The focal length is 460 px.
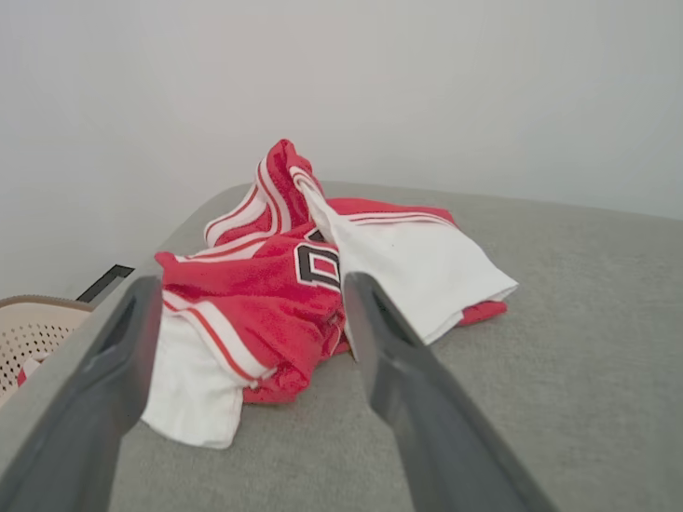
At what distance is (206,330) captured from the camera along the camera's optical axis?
0.892 feet

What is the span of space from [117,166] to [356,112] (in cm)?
47.7

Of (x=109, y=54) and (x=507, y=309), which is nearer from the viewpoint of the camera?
(x=507, y=309)

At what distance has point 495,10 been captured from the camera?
0.561m

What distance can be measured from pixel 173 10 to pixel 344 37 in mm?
267

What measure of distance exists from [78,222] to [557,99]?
85.9 cm

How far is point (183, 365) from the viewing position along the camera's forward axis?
0.272 meters

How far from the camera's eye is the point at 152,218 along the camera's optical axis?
2.840 feet

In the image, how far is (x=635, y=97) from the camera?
0.582 meters

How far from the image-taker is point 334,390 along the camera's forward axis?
28.0 centimetres

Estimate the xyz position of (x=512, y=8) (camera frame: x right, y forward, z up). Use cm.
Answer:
(20.1, 55.7, 29.2)

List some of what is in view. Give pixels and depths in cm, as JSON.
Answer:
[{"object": "garment", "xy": [305, 288], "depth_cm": 27.9}]

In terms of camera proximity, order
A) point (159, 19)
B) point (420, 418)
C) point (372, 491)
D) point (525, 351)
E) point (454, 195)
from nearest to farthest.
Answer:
point (420, 418)
point (372, 491)
point (525, 351)
point (454, 195)
point (159, 19)

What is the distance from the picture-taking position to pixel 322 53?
24.60 inches

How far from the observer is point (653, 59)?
55.8 centimetres

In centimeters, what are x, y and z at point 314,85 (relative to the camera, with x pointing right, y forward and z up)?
(-3.9, 65.2, 24.8)

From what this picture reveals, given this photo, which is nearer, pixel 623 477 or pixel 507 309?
pixel 623 477

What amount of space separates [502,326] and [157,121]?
0.651 metres
